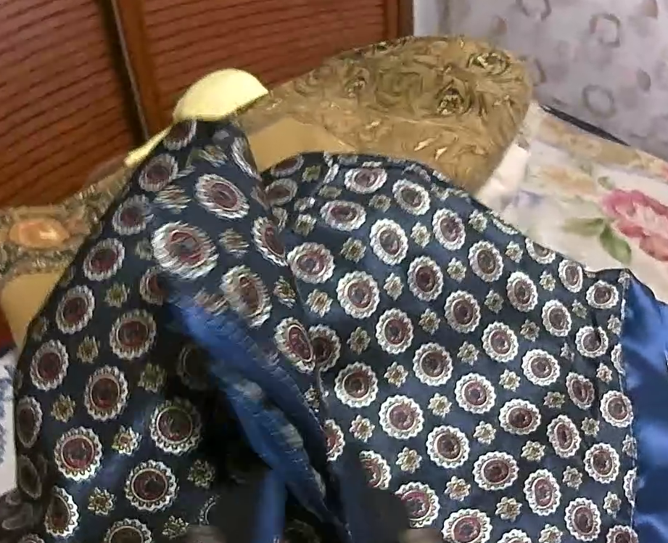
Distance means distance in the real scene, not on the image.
Prompt: I'm wondering how far point x=314, y=254 is from point x=535, y=464.
Response: 107 mm

Prompt: I'm wondering how far point x=564, y=385 is from point x=450, y=402.
Response: 52 mm

Prompt: I'm wondering how far point x=524, y=353 is from point x=38, y=112.
Response: 714 mm

Prompt: Does point x=56, y=245 lie beyond 400 mm of the camera? Answer yes or no.
Response: no

Prompt: Range to point x=38, y=112?
Response: 550 mm

Prompt: distance from camera to point x=524, y=353?
Response: 160 mm

